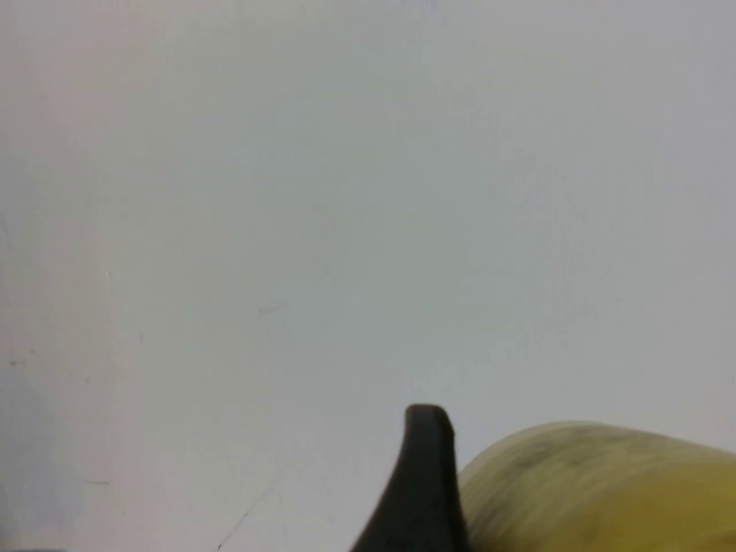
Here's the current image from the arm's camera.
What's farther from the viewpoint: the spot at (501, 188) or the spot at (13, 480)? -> spot at (13, 480)
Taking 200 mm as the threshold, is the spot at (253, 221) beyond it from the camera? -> yes
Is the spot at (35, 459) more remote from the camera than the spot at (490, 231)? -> yes
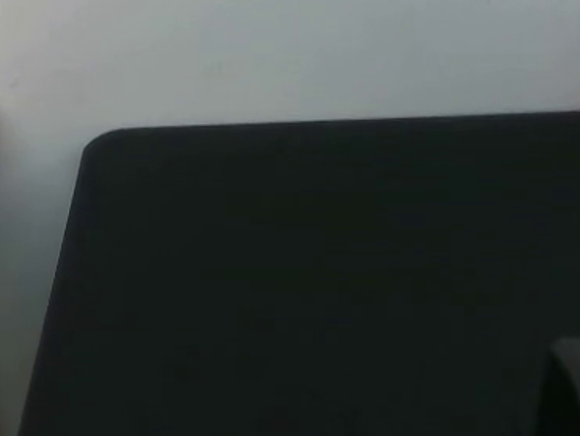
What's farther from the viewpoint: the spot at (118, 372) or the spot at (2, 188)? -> spot at (2, 188)
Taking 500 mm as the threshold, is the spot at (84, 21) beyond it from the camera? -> yes
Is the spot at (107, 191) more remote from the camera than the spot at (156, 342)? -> yes
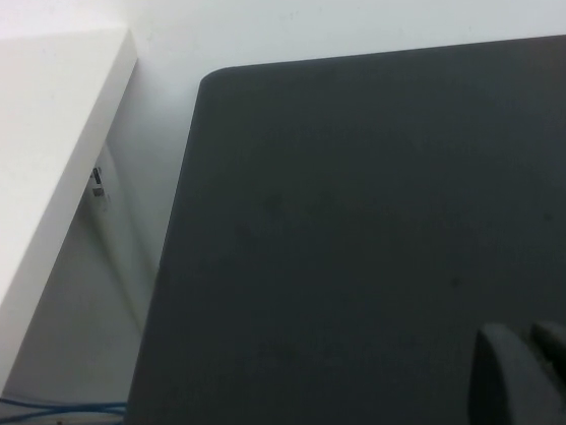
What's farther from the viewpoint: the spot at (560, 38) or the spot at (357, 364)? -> spot at (560, 38)
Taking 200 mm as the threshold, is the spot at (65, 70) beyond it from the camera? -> yes
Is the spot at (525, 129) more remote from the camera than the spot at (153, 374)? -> yes
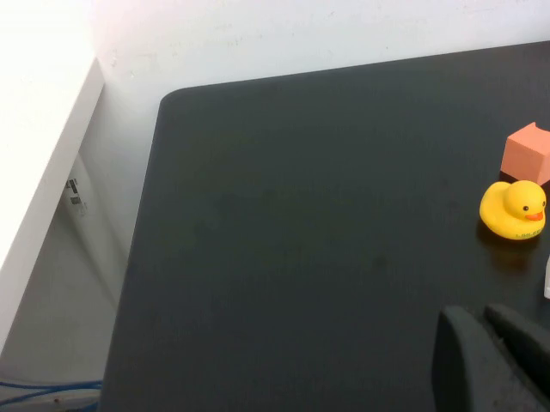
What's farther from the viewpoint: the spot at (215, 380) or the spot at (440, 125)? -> spot at (440, 125)
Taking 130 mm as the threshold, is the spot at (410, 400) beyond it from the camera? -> yes
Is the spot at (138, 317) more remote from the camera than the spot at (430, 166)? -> no
